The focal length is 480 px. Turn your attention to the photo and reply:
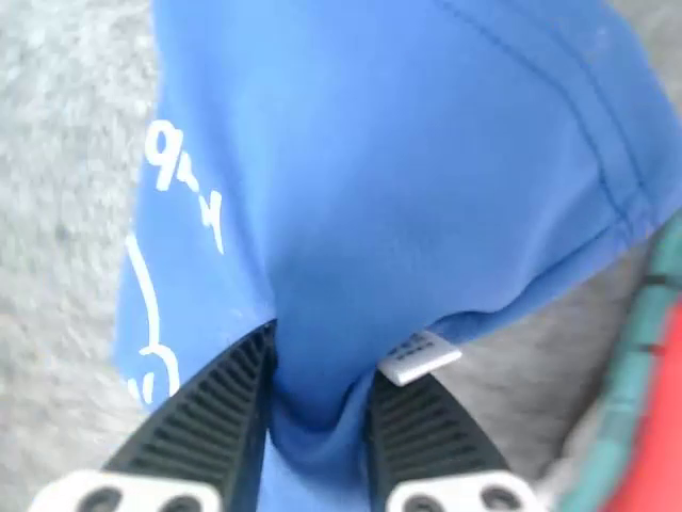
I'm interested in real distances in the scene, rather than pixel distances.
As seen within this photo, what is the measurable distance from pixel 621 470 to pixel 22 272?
245 millimetres

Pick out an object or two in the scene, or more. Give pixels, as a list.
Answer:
- blue shirt (373, 172)

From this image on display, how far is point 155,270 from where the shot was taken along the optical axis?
185mm

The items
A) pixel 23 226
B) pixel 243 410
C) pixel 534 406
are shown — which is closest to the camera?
pixel 243 410

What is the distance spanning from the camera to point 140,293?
19.1 cm

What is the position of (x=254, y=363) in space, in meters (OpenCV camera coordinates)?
(-0.023, 0.025, 0.112)

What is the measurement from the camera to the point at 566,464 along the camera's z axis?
0.697 feet

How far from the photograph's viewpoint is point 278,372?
126 mm

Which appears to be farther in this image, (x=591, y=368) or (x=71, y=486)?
(x=591, y=368)

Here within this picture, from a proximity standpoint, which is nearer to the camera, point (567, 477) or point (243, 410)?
point (243, 410)

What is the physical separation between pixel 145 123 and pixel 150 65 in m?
0.020

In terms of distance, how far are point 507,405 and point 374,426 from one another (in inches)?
5.70

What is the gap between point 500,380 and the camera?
0.213 m

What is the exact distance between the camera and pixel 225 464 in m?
0.083

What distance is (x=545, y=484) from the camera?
0.744 ft

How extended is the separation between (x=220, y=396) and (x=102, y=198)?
0.125 meters

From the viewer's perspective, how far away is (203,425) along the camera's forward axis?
9.0 centimetres

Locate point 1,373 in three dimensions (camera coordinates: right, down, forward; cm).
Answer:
(-16.0, 5.3, 21.9)
